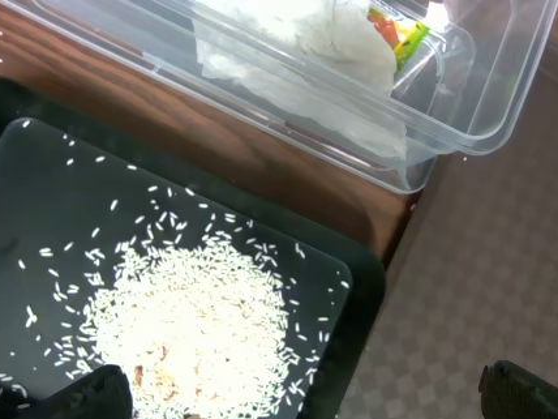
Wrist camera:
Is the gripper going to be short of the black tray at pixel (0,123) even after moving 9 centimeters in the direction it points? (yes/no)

yes

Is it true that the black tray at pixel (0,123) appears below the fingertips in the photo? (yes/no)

no

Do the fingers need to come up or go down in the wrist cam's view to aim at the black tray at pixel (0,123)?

up

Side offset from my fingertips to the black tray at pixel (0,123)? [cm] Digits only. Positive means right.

-19.0

